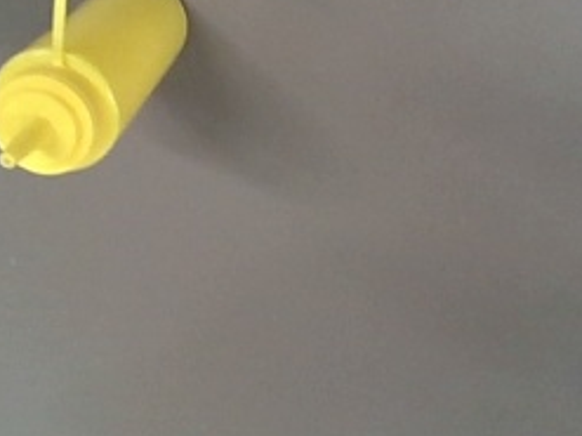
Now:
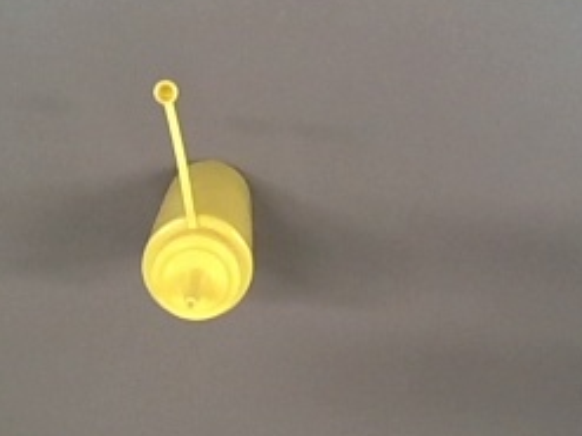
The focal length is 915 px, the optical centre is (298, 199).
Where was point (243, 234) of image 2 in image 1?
[123, 87]
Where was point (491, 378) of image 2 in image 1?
[386, 309]
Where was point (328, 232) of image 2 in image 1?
[261, 100]
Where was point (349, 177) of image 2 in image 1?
[303, 49]
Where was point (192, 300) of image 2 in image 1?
[27, 150]
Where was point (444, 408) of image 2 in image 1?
[327, 322]
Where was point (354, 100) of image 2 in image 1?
out of view
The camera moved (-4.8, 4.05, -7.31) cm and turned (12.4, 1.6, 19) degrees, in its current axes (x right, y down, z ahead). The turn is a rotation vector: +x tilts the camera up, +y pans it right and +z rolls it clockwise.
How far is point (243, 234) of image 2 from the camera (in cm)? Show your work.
In image 1: (123, 87)
Lens distortion: small
Corrected for the turn = (123, 87) rotated by (-12.4, -1.6, -19) degrees = (102, 350)
Disparity in x = 102 − 243 = -141 px
Pixels from centre = 102 − 298 = -196 px
Depth = (focal length × move right − pixels from centre × move ahead) ÷ disparity = (915 × (-4.8) − (-196) × (-7.31)) ÷ (-141) = (-4392 − 1432.76) ÷ (-141) = -5824.76 ÷ (-141) = 41.3 cm
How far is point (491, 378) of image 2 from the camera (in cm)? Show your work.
In image 1: (386, 309)
Lens distortion: small
Corrected for the turn = (386, 309) rotated by (-12.4, -1.6, -19) degrees = (430, 481)
Disparity in y = 481 − 378 = 103 px
Pixels from centre = 481 − 199 = 282 px
Depth = (focal length × move down − pixels from centre × move ahead) ÷ disparity = (915 × 4.05 − 282 × (-7.31)) ÷ 103 = (3705.75 − (-2061.42)) ÷ 103 = 5767.17 ÷ 103 = 56.0 cm
